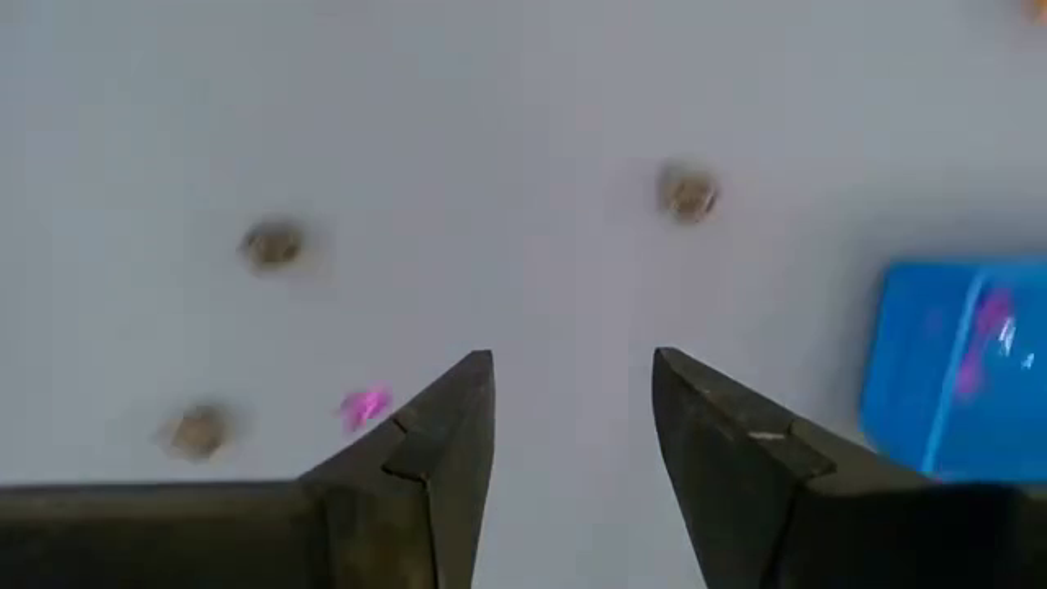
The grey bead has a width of 2.5 centimetres.
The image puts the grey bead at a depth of 21.8 centimetres.
